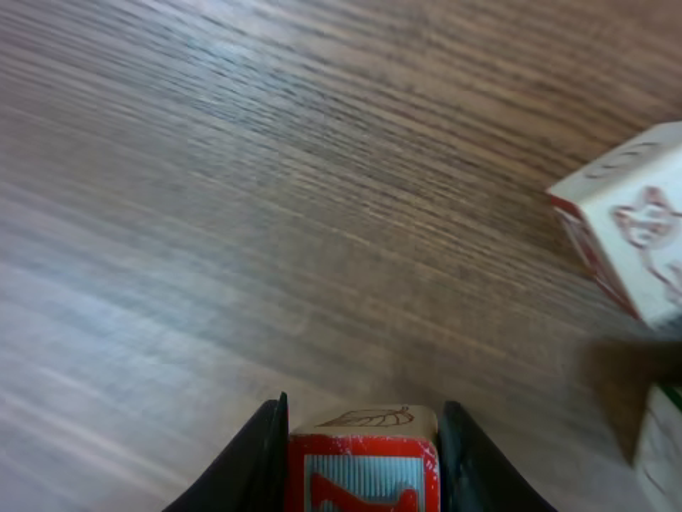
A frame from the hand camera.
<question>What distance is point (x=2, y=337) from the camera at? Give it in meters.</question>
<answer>0.159 m</answer>
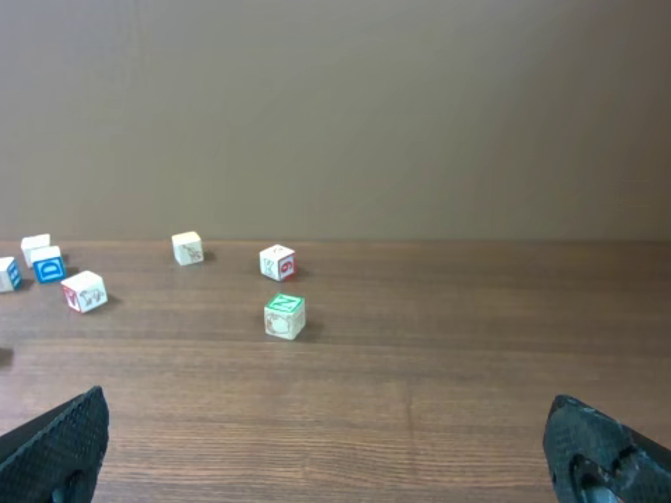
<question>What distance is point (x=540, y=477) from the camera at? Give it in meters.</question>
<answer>0.295 m</answer>
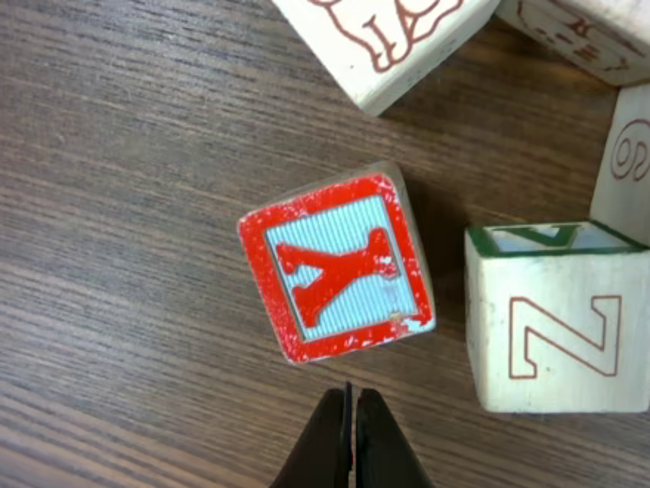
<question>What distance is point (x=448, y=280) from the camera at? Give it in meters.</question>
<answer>0.113 m</answer>
